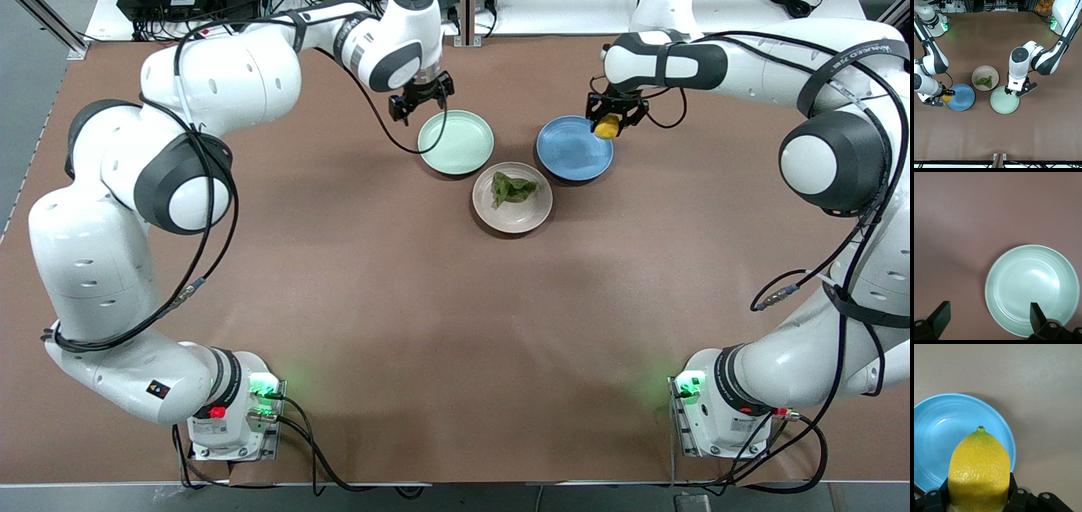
Question: How far does the camera sit from the surface at (1046, 398) in cm? Roughly is fine.
Answer: about 22 cm

Question: Looking at this photo, what's the depth of the lemon located at (978, 472) in cm? Roughly is fine.
Answer: about 10 cm

Question: Which is nearest the camera out of the surface at (1038, 470) and the surface at (980, 433)?
Answer: the surface at (980, 433)

Question: Depth to the surface at (949, 440), please. Measure in cm. Roughly is fine.
Answer: about 24 cm

